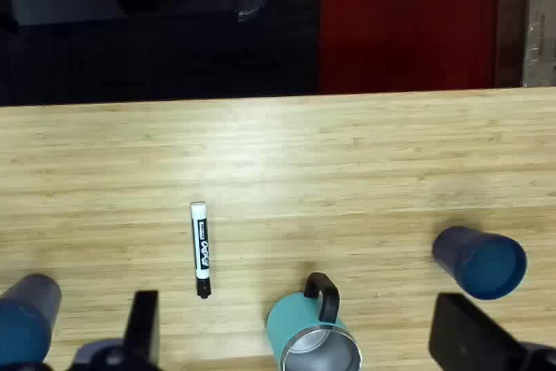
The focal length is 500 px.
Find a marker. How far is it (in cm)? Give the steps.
Location: (201, 251)
Edges: (197, 202), (205, 298)
Span in pixels = sqrt((205 - 197)^2 + (298 - 202)^2) = 96 px
Real span: about 12.6 cm
Depth = focal length * real span / span in pixels = 500 * 12.6 / 96 = 65.6 cm
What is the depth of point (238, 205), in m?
0.620
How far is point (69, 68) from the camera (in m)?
1.357
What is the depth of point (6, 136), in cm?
58.0
